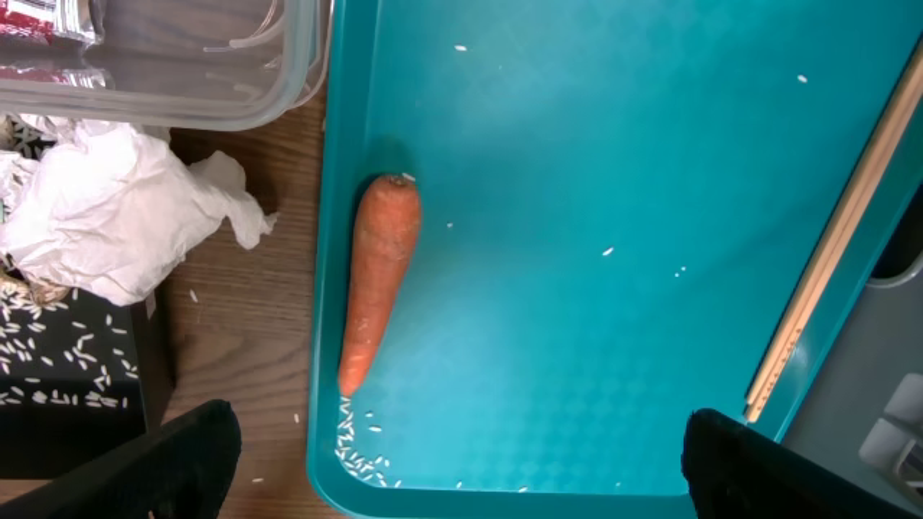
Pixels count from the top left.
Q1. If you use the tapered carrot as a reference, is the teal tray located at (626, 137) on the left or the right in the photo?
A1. Right

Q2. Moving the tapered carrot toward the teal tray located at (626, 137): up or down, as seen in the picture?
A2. Up

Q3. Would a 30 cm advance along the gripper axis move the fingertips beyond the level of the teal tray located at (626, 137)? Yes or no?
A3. Yes

